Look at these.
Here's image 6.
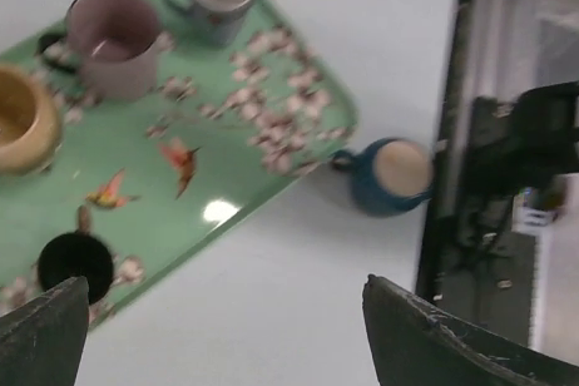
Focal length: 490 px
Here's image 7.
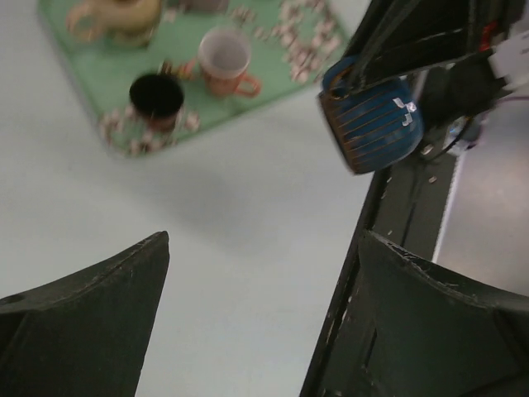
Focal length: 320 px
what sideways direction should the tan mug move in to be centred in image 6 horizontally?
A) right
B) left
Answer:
A
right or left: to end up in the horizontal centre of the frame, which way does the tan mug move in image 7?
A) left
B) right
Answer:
B
